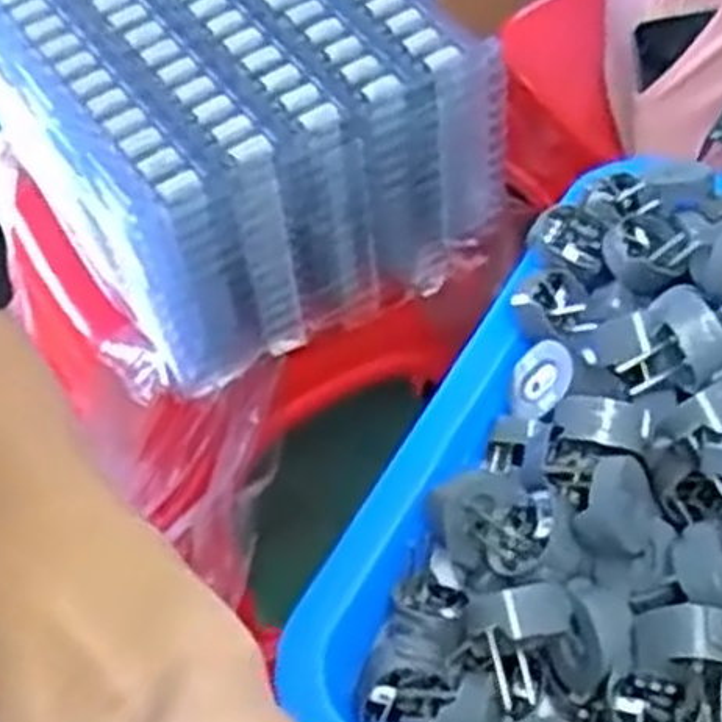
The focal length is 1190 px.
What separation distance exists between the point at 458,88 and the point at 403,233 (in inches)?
4.34

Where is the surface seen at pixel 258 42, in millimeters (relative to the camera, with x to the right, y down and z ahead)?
(-59, -185, 681)

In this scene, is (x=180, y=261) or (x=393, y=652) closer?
(x=393, y=652)

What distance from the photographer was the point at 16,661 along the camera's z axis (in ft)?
0.950

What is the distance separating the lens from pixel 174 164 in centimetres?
62.7

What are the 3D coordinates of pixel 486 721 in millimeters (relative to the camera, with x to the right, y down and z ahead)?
(34, 96, 323)

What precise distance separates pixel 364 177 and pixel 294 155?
0.055 m

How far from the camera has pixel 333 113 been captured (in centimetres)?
64.9

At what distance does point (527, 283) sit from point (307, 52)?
1.060 feet

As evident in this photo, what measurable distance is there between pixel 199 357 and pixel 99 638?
0.445 metres

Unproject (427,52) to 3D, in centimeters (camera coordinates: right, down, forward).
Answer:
(3.8, -17.8, 67.1)

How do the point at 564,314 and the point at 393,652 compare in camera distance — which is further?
the point at 564,314

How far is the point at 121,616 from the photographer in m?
0.277

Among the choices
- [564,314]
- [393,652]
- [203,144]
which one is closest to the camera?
[393,652]

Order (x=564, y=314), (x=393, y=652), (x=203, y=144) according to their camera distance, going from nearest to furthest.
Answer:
(x=393, y=652), (x=564, y=314), (x=203, y=144)

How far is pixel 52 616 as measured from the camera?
0.942ft

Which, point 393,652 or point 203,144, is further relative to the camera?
point 203,144

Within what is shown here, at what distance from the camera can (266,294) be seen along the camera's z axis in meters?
0.707

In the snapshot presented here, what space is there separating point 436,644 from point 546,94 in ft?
2.198

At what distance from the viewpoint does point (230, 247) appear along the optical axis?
66.5cm

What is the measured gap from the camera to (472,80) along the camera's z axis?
0.675 meters

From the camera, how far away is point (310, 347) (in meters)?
0.777

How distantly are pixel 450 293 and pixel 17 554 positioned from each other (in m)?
0.528
